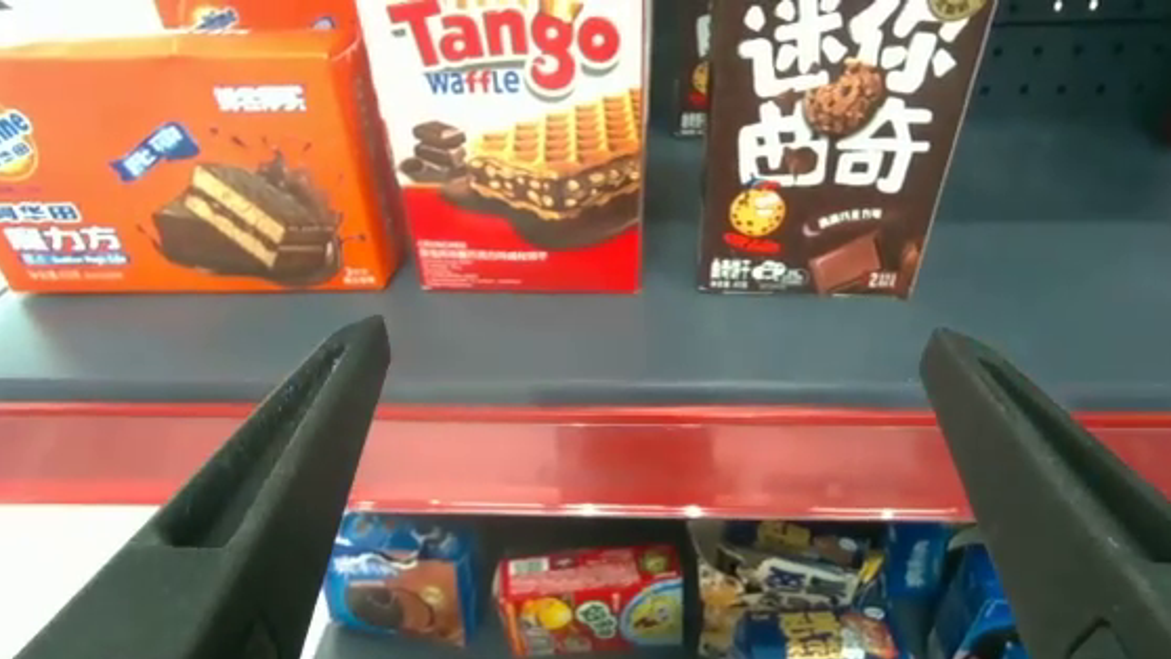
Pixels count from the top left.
Operator: The lower-shelf packets, length end to end? Measure in meters. No need to be exact. Number only.
Robot: 0.15
Operator: Between the lower-shelf packets and the red price rail, which is nearer the lens?
Robot: red price rail
